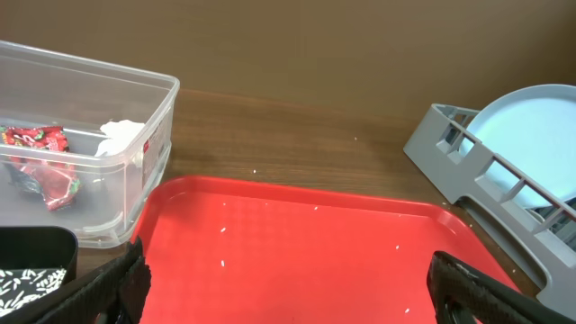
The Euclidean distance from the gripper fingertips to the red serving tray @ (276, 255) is 8.4 in.
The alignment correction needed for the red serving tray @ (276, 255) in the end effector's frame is 0.5 in to the left and 5.7 in down.
